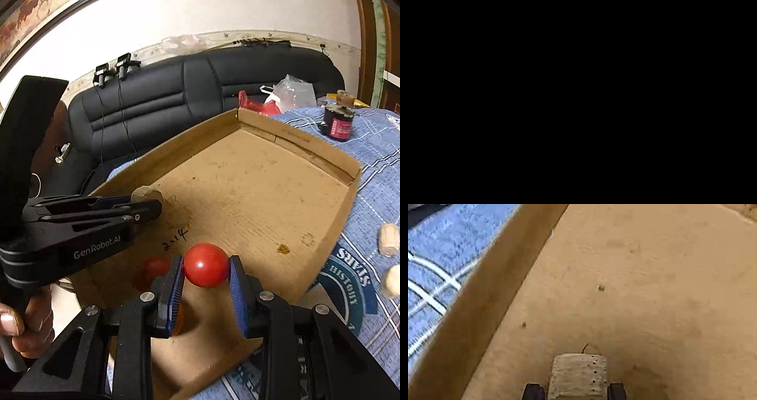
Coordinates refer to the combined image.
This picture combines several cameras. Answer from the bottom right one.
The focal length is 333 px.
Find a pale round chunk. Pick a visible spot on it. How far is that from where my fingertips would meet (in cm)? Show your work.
Where the fingertips would meet: at (572, 394), depth ≈ 13.1 cm
Pale round chunk: at (578, 386), depth ≈ 10.7 cm
Forward = object depth − fingertip depth = 10.7 − 13.1 = -2.4 cm
Right of the fingertips ≈ 0.2 cm
Down from the fingertips ≈ -0.9 cm
Total distance = √(forward² + right² + down²) = √((-2.4)² + 0.2² + (-0.9)²) = 2.6 cm
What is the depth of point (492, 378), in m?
0.136
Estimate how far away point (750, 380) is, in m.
0.152
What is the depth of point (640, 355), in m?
0.151
